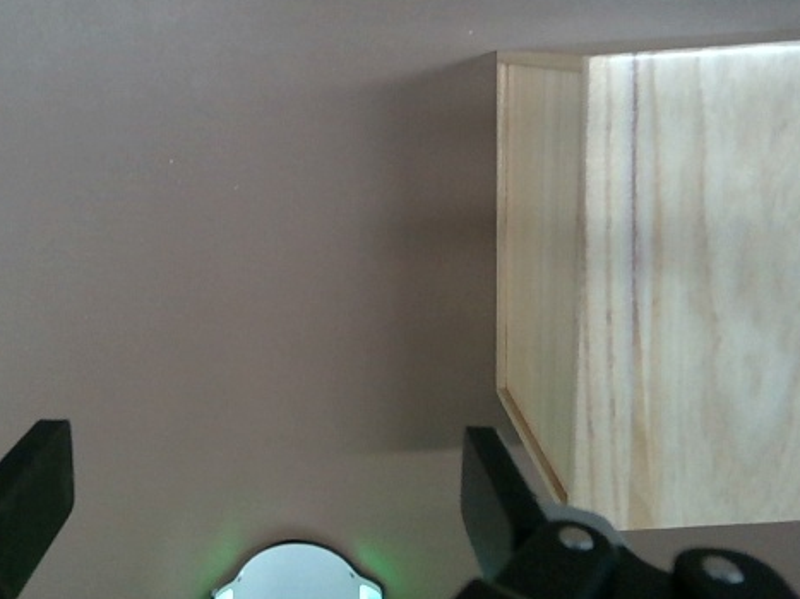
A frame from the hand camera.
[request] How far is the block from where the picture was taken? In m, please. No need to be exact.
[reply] 0.44 m.
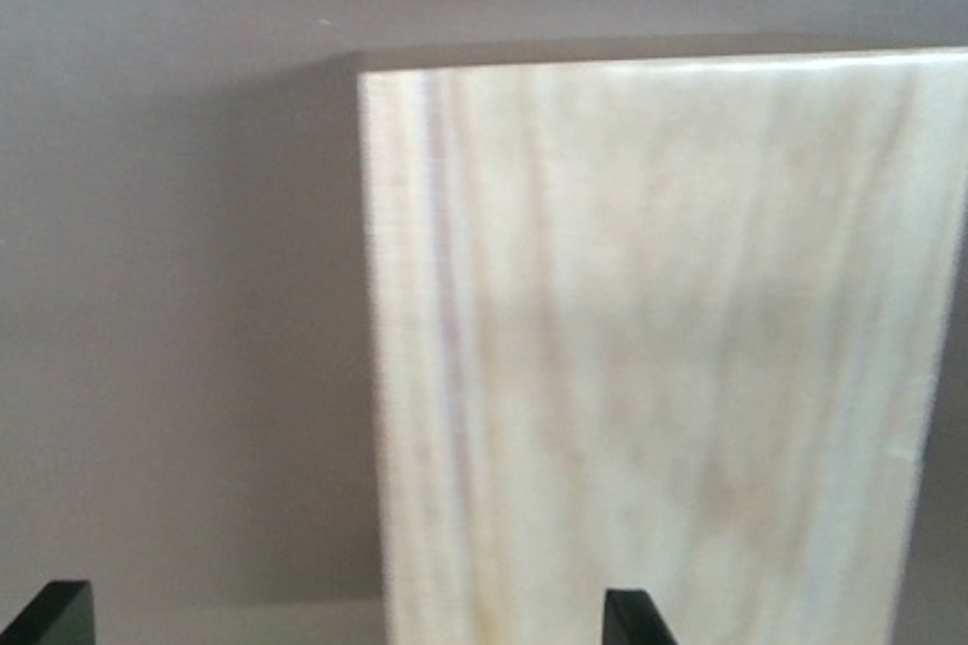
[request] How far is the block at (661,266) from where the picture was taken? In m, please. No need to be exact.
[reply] 0.37 m.
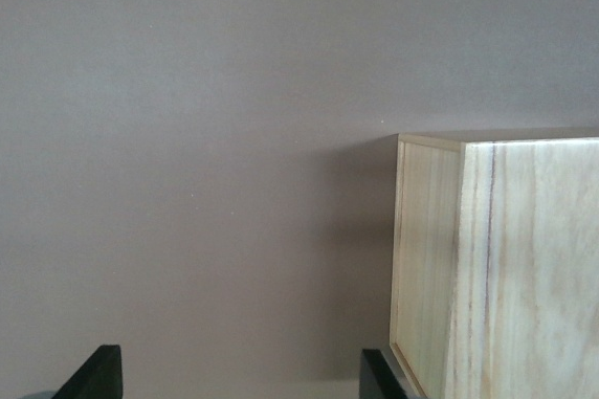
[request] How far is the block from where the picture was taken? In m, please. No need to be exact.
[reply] 0.43 m.
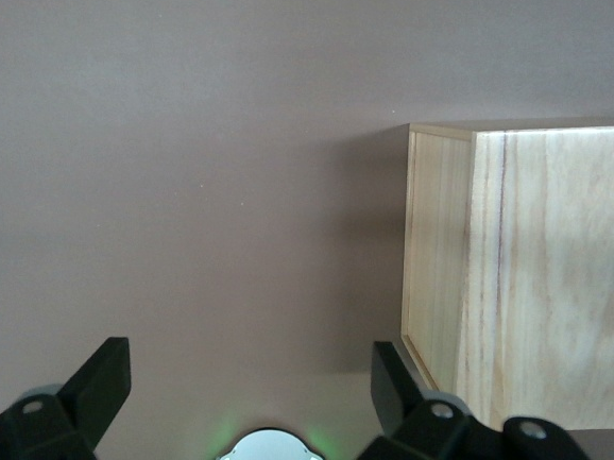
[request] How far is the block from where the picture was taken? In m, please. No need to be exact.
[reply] 0.43 m.
